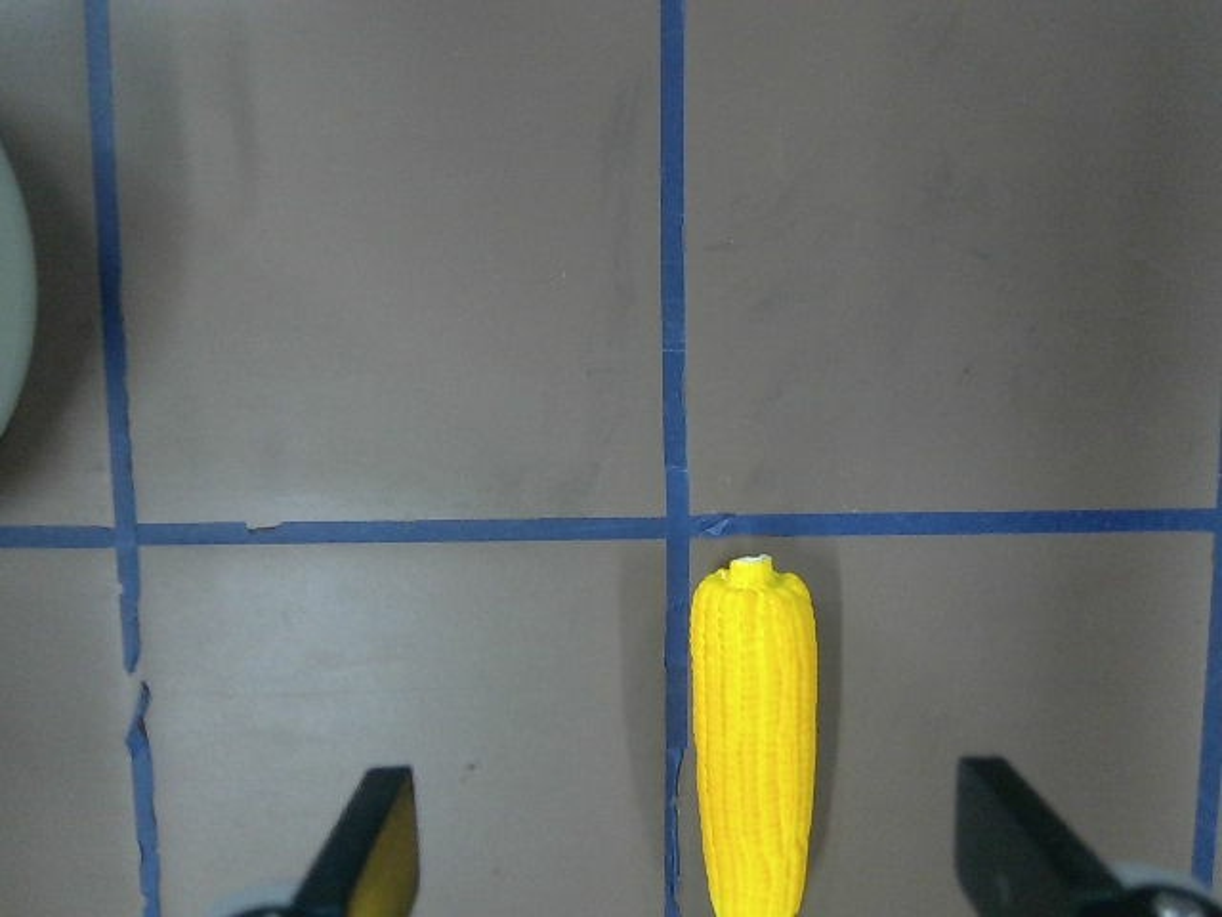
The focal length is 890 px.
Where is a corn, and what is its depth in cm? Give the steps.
Pixel: (753, 612)
Edges: (695, 736), (816, 736)
Apparent size = 816 - 695 = 121 px
Real size ~ 4.8 cm
Depth = focal length * real size / apparent size = 890 * 4.8 / 121 = 35.3 cm
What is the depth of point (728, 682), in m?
0.35
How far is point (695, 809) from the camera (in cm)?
39.7
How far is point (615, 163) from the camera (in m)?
0.37
